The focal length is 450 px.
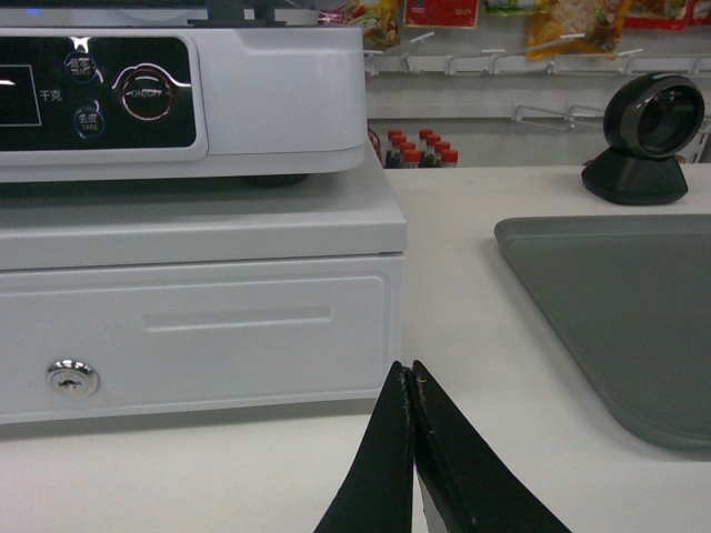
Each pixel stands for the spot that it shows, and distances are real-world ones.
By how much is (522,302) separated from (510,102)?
912mm

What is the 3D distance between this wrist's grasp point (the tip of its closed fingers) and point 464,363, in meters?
0.19

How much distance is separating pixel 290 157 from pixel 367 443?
0.431 feet

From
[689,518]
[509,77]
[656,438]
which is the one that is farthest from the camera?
[509,77]

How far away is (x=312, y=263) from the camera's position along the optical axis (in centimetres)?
19.0

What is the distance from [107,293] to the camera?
184 millimetres

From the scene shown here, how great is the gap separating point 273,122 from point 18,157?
0.310ft

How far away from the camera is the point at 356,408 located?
0.24 m

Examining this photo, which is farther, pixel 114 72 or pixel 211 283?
pixel 211 283

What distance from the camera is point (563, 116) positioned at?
110.4 centimetres

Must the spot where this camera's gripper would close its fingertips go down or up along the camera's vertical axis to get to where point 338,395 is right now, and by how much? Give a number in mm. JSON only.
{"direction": "down", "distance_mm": 39}

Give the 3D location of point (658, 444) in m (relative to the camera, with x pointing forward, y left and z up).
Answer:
(0.219, -0.146, -0.085)

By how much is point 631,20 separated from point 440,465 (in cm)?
122.9

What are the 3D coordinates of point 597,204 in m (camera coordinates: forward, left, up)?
(0.529, -0.278, 0.082)

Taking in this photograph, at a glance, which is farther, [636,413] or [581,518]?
[636,413]

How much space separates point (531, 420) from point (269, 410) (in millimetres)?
140

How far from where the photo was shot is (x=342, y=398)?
225 mm

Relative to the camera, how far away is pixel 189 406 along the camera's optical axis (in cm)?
21.6

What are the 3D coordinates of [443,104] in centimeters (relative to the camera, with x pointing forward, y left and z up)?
(110.1, -19.8, 41.7)

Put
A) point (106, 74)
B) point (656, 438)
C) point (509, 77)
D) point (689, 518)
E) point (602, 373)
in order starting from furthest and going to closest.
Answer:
point (509, 77)
point (602, 373)
point (656, 438)
point (689, 518)
point (106, 74)

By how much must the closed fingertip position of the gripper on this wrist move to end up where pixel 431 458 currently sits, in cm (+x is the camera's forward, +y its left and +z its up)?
(-2.2, -0.3, -1.0)

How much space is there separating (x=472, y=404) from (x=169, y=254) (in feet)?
0.57

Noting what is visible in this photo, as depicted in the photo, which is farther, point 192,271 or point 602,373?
point 602,373

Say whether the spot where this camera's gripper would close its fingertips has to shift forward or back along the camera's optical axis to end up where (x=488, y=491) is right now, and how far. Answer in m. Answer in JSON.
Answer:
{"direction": "back", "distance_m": 0.035}

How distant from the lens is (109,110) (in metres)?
0.16

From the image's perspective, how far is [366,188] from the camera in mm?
220

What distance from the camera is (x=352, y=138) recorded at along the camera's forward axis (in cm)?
18.0
